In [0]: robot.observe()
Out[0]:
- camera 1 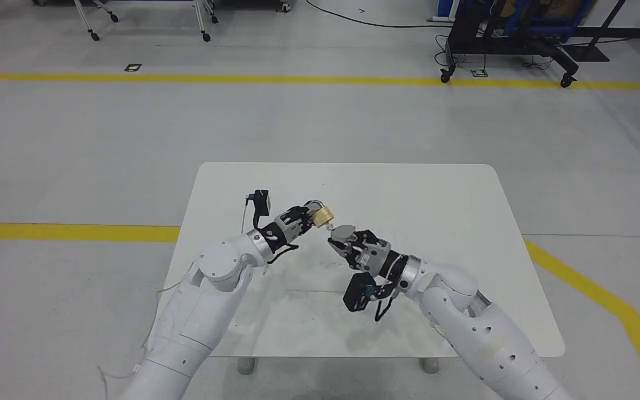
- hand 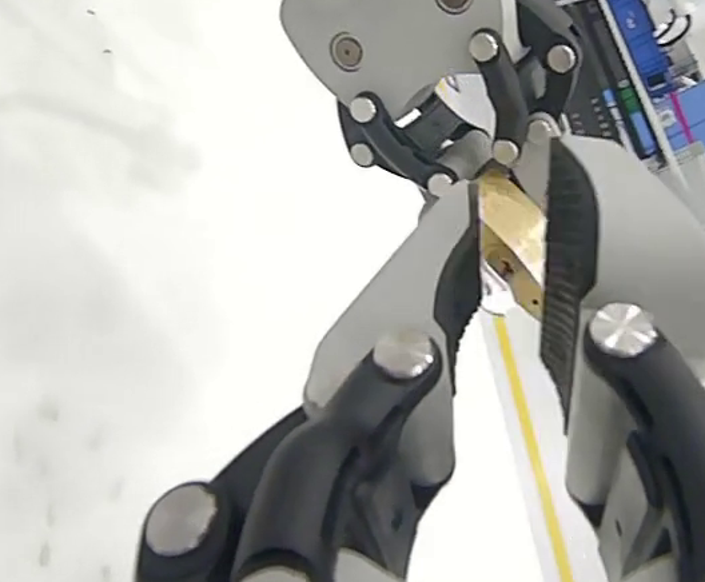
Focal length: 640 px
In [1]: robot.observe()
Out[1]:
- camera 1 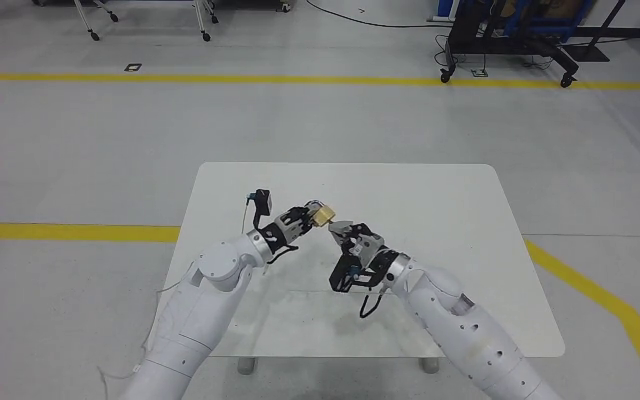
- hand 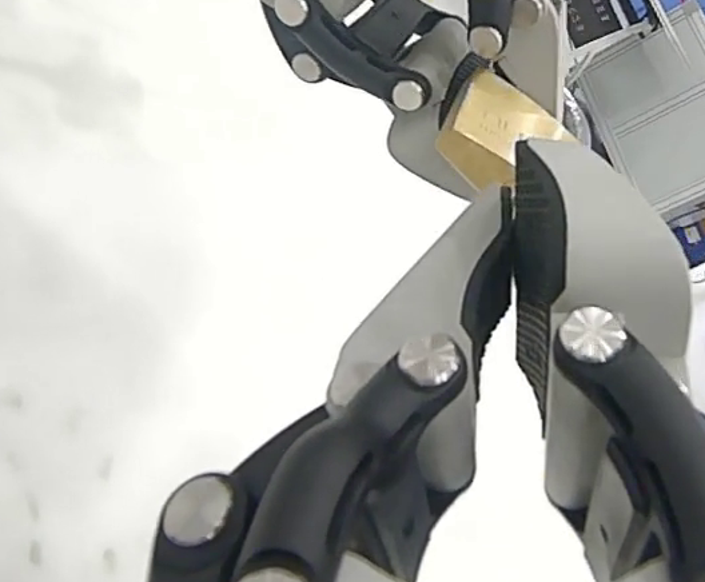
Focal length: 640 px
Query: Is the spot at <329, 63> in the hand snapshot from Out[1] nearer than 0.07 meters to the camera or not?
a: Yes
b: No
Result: b
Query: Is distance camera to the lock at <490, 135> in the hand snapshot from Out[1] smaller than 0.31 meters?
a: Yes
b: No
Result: a
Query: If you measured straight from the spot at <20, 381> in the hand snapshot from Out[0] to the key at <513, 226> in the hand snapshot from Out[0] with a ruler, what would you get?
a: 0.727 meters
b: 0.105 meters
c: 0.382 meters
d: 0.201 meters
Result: d
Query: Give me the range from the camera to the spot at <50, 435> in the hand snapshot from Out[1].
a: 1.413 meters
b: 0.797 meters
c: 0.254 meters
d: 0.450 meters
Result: c
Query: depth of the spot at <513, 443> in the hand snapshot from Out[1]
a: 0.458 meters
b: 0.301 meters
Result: a
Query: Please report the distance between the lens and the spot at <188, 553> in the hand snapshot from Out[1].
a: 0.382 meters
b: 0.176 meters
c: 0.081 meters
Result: c
